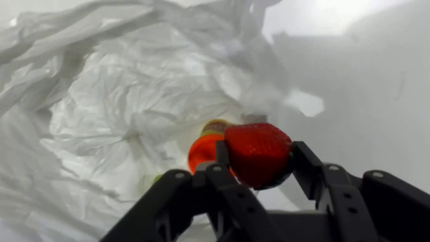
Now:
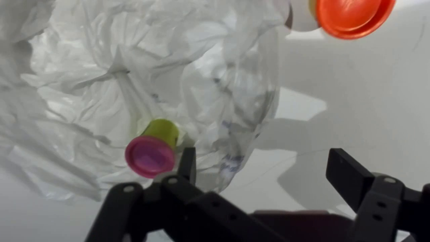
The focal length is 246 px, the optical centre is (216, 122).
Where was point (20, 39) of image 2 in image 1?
[41, 107]
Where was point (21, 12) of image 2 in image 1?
[45, 89]
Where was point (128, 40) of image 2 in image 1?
[141, 107]
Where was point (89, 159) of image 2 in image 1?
[99, 215]
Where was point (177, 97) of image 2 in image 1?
[186, 157]
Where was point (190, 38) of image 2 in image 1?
[199, 106]
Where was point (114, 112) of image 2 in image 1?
[125, 170]
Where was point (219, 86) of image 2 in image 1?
hidden
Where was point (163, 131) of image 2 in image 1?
hidden
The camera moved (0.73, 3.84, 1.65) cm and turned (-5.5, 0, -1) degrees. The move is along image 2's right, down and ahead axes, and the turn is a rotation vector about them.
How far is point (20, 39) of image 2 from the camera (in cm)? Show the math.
Match in image 1: (41, 107)
Lens distortion: small
Without the rotation = (41, 107) rotated by (5.5, 0, 1) degrees = (40, 80)
Parallax in y = 80 - 39 = 41 px
Pixels from centre = 80 - 122 = -42 px
Depth = (focal length * move down - pixels from centre * move ahead) / parallax = (246 * 3.84 - (-42) * 1.65) / 41 = (944.64 - (-69.3)) / 41 = 1013.94 / 41 = 24.7 cm
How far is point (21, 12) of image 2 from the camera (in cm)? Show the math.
Match in image 1: (45, 89)
Lens distortion: small
Without the rotation = (45, 89) rotated by (5.5, 0, 1) degrees = (43, 62)
Parallax in y = 62 - 12 = 50 px
Pixels from centre = 62 - 122 = -60 px
Depth = (focal length * move down - pixels from centre * move ahead) / parallax = (246 * 3.84 - (-60) * 1.65) / 50 = (944.64 - (-99)) / 50 = 1043.64 / 50 = 20.9 cm
